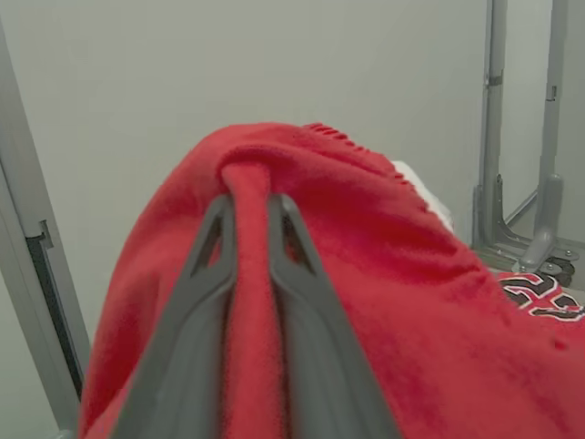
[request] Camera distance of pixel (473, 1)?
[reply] ~89.4 centimeters
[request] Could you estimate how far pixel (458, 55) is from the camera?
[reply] ~91.3 centimeters
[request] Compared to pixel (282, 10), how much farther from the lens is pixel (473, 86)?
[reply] ~39.3 centimeters
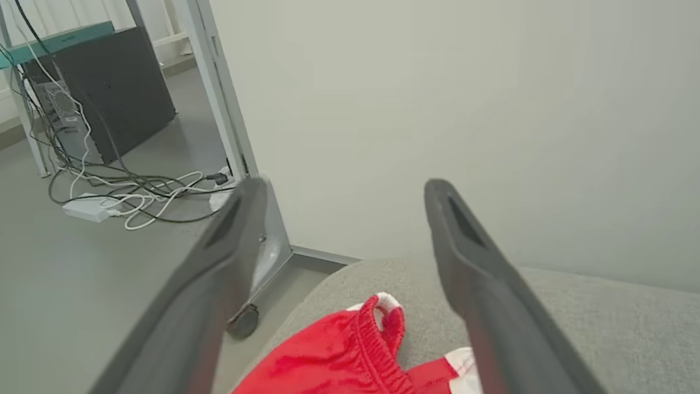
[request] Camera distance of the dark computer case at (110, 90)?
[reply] ~157.9 centimeters
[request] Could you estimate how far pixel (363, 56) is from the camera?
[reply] ~56.4 centimeters
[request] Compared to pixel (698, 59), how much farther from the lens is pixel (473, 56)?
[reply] ~10.4 centimeters
